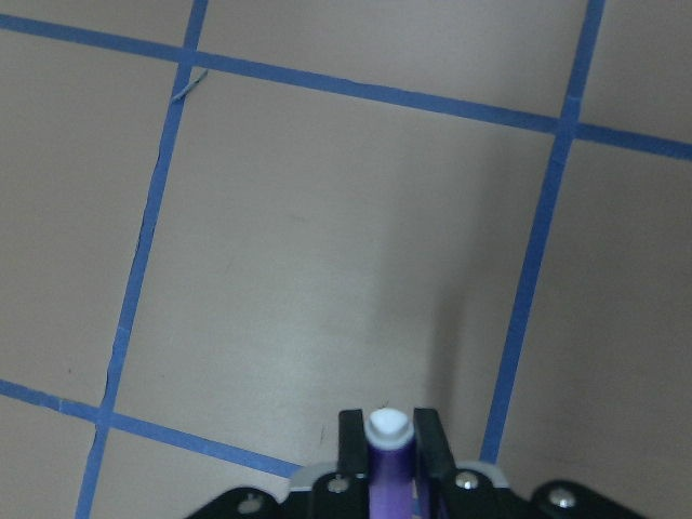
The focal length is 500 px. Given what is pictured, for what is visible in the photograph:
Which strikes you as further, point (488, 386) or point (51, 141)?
point (51, 141)

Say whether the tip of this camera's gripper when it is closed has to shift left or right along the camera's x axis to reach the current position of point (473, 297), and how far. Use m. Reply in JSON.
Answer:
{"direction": "right", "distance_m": 0.062}

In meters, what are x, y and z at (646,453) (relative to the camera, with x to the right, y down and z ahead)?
(0.172, 0.111, 0.289)

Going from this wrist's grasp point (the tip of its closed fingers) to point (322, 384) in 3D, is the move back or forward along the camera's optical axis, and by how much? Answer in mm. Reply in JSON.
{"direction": "forward", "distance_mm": 152}

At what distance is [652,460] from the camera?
28.9cm

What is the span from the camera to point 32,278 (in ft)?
1.102

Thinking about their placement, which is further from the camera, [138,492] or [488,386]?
[138,492]

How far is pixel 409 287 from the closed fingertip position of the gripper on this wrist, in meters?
0.155

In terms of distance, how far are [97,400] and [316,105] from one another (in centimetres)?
23.9

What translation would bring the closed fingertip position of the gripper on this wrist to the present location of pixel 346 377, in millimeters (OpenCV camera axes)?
(-14, 15, 150)

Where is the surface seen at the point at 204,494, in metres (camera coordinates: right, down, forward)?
(-0.092, 0.149, 0.320)

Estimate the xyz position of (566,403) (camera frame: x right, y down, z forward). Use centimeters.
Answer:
(12.8, 8.4, 29.5)

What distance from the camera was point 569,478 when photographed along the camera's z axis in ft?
0.970

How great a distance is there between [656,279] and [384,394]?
6.82 inches

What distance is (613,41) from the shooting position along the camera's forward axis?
29.6 cm

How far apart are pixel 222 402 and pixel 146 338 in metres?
0.065

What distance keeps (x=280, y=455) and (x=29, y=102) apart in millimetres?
289

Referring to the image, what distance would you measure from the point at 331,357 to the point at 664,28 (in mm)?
278

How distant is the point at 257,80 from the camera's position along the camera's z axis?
12.63 inches

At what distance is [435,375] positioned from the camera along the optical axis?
0.304 metres

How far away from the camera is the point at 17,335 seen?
33.6 cm

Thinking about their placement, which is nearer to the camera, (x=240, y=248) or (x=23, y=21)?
(x=240, y=248)

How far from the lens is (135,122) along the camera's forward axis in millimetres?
330

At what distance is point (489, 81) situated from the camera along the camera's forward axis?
30.4 centimetres

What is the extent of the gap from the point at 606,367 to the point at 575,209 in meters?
0.094
